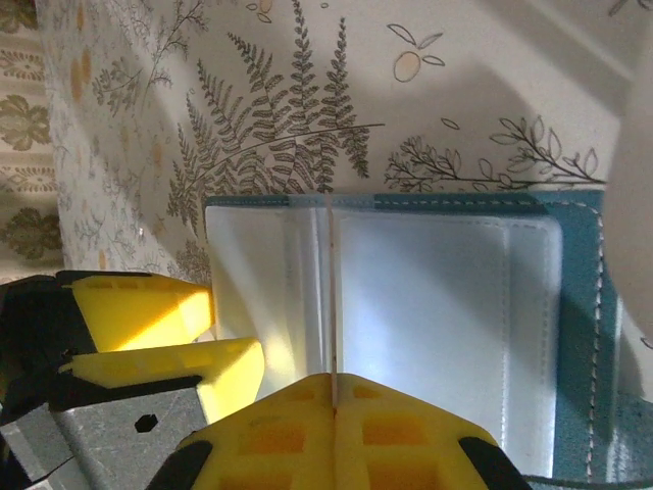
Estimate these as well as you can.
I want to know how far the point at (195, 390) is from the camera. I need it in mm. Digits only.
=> 116
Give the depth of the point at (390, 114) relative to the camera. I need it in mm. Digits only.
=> 113
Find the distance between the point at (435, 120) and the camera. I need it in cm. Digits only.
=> 10.3
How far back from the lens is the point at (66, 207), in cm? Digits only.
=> 44.2
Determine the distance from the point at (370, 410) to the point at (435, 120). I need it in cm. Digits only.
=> 7.2
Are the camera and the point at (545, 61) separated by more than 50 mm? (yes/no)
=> Yes.
